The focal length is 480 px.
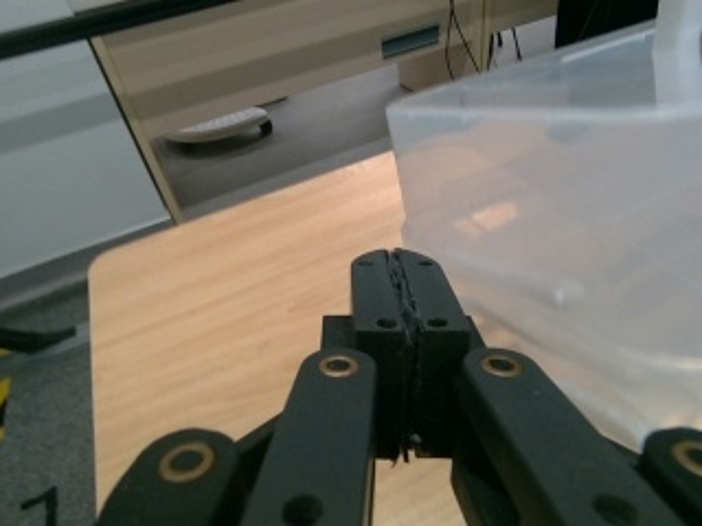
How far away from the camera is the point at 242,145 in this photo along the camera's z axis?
6.376 ft

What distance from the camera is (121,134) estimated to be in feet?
4.242

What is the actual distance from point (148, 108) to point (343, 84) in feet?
3.844

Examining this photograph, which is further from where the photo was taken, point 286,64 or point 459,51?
point 459,51

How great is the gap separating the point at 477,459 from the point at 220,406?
294 millimetres

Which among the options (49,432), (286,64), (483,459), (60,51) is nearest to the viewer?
(483,459)

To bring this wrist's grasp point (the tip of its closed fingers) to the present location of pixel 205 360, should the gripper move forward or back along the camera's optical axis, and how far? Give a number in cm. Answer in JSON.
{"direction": "forward", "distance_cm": 25.5}

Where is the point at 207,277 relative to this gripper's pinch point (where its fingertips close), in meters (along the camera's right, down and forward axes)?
(-0.141, 0.006, 0.328)

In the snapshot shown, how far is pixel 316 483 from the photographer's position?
52mm

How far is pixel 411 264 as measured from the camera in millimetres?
108

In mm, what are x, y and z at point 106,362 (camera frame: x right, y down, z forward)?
(-197, 80, 378)

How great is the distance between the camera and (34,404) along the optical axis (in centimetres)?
109.1

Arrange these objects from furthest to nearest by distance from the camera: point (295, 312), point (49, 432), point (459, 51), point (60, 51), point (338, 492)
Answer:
point (459, 51) > point (60, 51) > point (49, 432) > point (295, 312) > point (338, 492)

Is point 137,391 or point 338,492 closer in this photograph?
point 338,492

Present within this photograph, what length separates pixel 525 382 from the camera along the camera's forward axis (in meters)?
0.068

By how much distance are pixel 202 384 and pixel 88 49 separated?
3.761 ft

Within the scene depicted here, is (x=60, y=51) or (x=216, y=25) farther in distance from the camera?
(x=216, y=25)

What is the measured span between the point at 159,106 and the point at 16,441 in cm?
90.3

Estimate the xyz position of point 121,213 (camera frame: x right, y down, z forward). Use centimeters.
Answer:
(-69.1, -14.9, 141.5)

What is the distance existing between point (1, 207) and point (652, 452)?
1560 millimetres

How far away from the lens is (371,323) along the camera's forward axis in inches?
3.23

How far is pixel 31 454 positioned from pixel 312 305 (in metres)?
0.952

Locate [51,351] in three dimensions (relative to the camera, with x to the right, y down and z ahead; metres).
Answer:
(-0.778, 0.231, 1.212)

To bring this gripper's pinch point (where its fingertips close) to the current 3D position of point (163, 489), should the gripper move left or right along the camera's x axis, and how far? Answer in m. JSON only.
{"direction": "left", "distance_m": 0.028}

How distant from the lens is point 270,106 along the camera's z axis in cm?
217.8

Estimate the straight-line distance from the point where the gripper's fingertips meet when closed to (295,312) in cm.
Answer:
28.9

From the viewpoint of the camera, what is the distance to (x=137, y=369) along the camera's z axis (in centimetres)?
36.9
